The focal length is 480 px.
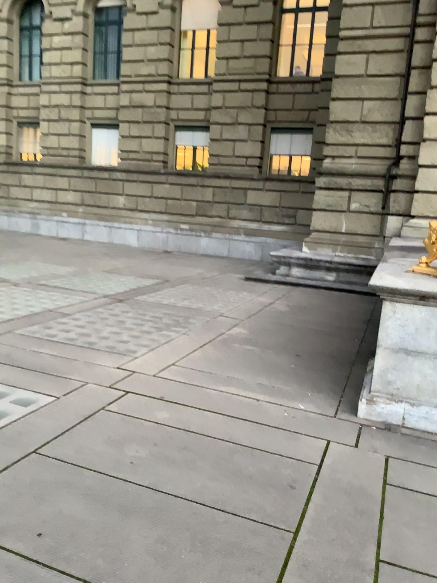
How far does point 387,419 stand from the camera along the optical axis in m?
3.88

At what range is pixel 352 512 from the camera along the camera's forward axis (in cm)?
267

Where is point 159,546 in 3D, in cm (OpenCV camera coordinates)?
(-28, 124, 229)

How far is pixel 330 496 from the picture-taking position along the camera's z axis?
2814 mm

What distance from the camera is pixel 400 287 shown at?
383 centimetres

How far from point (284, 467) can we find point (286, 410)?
0.94 meters

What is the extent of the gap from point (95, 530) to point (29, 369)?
7.80 ft

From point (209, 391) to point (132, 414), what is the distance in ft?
2.78

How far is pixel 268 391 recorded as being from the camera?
14.5 ft

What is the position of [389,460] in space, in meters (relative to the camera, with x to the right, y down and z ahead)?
(1.18, 1.20, 3.32)

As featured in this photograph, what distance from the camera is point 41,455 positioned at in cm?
300

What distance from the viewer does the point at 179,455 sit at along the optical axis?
3.15 m

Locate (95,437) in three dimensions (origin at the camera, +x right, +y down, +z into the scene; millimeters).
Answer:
(-830, 1034, 3285)

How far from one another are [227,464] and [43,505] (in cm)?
113

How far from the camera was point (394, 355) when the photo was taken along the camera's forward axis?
155 inches

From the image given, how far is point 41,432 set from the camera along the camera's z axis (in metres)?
3.28
